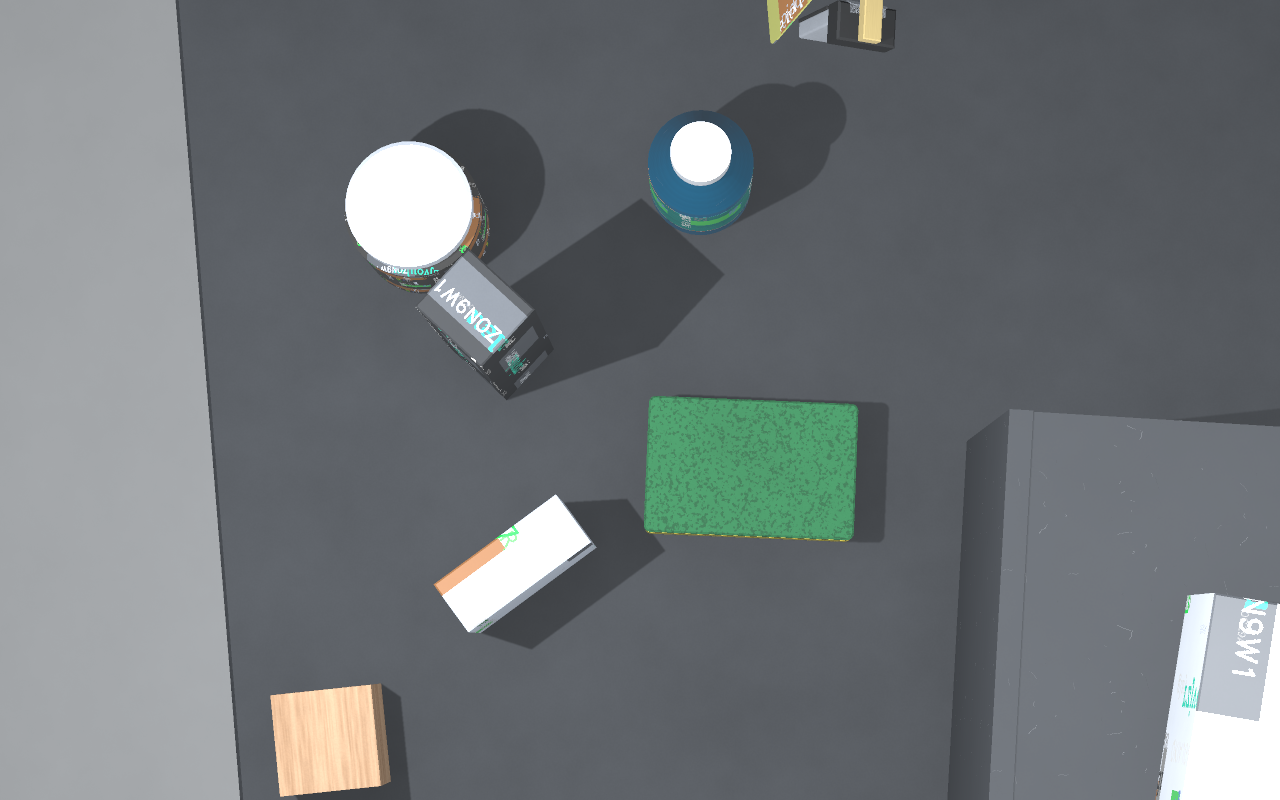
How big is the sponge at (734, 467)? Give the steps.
Actual size ≈ 10.7 cm
Opposite edges: (646, 464), (855, 473)
Size in the image = √((855 - 646)² + (473 - 464)²) = 209 px
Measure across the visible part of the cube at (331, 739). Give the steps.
Actual size ≈ 5.5 cm
Opposite edges: (275, 745), (385, 734)
Size in the image = √((385 - 275)² + (745 - 734)²) = 111 px
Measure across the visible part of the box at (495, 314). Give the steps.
Actual size ≈ 4.0 cm
Opposite edges: (458, 355), (516, 292)
Size in the image = √((516 - 458)² + (355 - 292)²) = 86 px
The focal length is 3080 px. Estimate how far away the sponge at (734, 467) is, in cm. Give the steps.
Distance = focal length · actual size / size in the image = 3080 · 10.7 / 209 = 157.7 cm
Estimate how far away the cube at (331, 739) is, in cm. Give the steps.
Distance = focal length · actual size / size in the image = 3080 · 5.5 / 111 = 152.6 cm
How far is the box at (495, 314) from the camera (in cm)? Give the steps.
Distance = focal length · actual size / size in the image = 3080 · 4.0 / 86 = 143.3 cm
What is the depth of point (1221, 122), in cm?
161.9
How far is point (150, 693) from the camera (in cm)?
220.9
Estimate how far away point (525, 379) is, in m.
1.612
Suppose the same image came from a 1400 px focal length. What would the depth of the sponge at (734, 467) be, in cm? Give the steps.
Distance = focal length · actual size / size in the image = 1400 · 10.7 / 209 = 71.7 cm
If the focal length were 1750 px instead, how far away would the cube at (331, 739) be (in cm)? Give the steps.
Distance = focal length · actual size / size in the image = 1750 · 5.5 / 111 = 86.7 cm
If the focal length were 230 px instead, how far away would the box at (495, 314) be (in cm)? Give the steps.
Distance = focal length · actual size / size in the image = 230 · 4.0 / 86 = 10.7 cm
